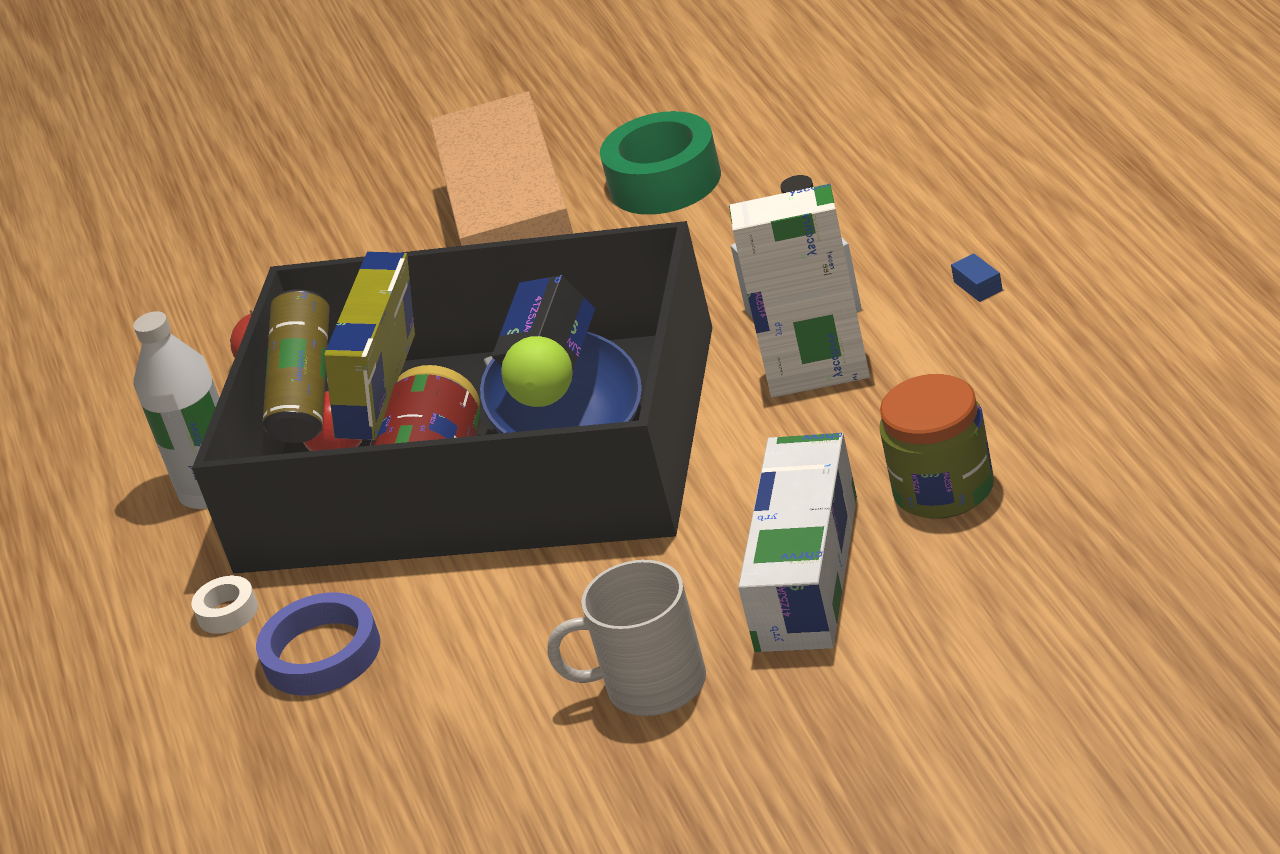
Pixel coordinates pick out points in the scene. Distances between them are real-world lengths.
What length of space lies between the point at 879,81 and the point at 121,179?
83.5 cm

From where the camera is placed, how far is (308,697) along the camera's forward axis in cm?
234.4

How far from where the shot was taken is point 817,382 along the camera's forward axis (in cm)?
252.8

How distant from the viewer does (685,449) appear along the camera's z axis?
247.7 cm

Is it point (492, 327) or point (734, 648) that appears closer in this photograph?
point (734, 648)

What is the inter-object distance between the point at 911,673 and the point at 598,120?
3.159 ft

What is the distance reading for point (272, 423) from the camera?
251.7cm

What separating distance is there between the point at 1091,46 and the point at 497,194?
641 mm

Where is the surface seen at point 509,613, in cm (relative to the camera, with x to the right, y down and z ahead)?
(-10.9, 15.6, 237.5)

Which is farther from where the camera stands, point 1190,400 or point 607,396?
point 607,396

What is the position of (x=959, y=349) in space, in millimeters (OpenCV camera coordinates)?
(285, -69, 2534)

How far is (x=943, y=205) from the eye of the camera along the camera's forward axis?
272.2 centimetres

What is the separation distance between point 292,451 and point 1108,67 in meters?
0.909

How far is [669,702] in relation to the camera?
7.323ft

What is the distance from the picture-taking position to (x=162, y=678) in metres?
2.404

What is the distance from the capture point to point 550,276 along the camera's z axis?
2619 mm

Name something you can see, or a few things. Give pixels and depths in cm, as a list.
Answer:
- mug (637, 638): 219.0 cm
- bottle (174, 401): 251.3 cm
